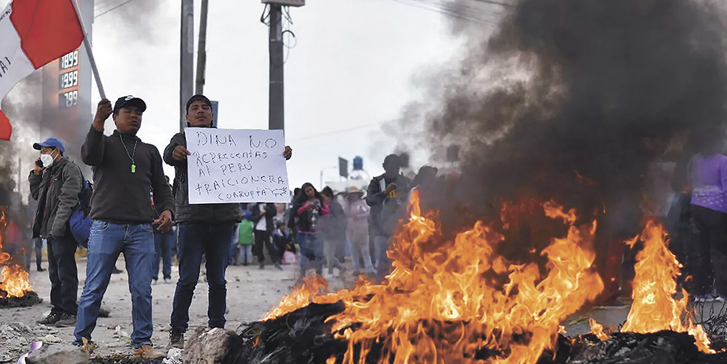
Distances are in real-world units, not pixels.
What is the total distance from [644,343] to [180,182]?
350 cm

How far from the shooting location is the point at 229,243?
6.17m

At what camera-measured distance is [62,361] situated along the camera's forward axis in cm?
495

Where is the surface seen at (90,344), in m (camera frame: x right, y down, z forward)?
(-1.96, 1.17, 5.69)

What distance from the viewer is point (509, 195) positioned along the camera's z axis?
6082 millimetres

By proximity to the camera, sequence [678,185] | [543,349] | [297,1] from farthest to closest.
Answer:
[297,1] → [678,185] → [543,349]

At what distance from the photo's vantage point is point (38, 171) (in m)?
8.88

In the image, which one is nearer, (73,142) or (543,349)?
(543,349)

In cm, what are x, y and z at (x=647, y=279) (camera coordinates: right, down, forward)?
(181, 62, 512)

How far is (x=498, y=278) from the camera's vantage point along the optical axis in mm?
5134

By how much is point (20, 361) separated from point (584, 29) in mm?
4690

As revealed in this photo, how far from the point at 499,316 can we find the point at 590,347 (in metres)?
0.53

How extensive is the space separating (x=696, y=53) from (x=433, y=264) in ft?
9.43

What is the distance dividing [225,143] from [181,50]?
1256 cm

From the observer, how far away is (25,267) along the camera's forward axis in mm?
15193

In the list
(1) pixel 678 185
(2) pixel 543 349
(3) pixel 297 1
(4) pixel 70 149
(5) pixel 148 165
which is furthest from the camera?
(3) pixel 297 1

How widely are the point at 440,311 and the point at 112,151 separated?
2.69m

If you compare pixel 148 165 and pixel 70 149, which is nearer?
pixel 148 165

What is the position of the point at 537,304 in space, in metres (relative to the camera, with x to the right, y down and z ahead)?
(1.00, 0.70, 4.63)

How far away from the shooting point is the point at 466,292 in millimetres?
4658

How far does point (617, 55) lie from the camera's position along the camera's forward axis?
20.3 feet

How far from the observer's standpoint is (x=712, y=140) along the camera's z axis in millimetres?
6951

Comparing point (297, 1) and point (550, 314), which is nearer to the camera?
point (550, 314)
